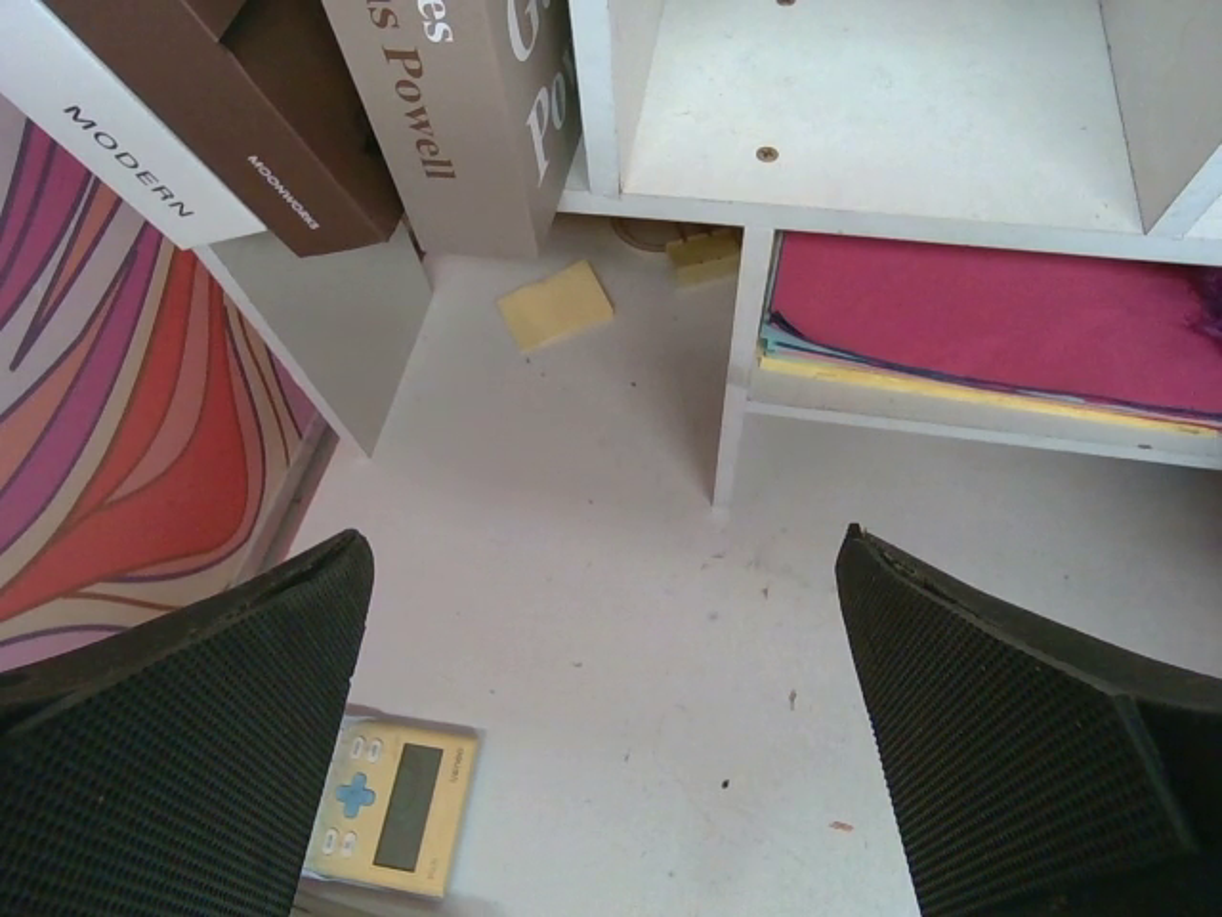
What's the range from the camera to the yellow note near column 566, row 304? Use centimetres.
Roughly 55.8 centimetres.

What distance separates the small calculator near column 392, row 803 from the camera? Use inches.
Roughly 15.4 inches.

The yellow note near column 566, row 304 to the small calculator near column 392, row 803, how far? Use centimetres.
Roughly 34.8 centimetres.

